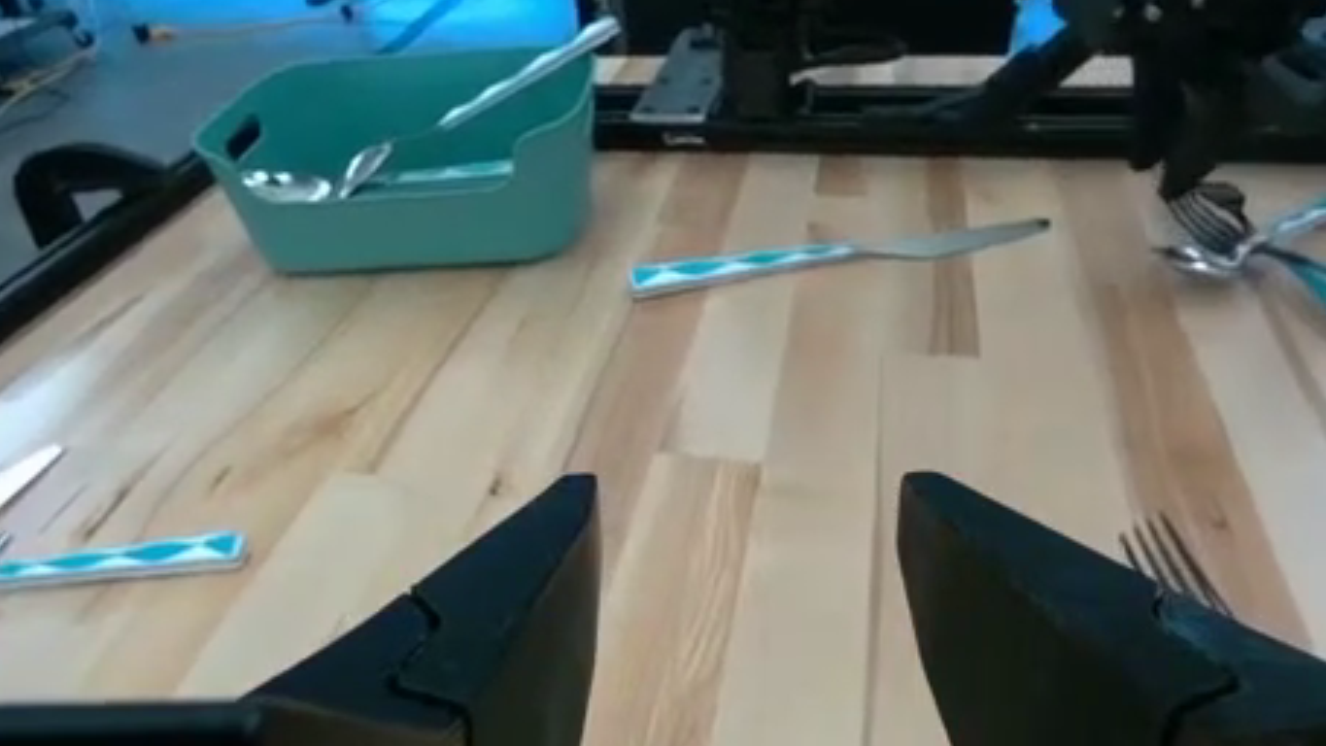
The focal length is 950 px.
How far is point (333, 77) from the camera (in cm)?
56.7
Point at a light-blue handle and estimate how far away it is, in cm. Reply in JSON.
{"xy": [205, 552], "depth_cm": 34.0}
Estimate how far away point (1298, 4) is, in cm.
37.4
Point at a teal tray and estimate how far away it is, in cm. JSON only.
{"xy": [476, 196], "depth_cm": 47.8}
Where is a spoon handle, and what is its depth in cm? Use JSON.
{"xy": [607, 27], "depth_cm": 54.7}
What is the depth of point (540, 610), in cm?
7.4
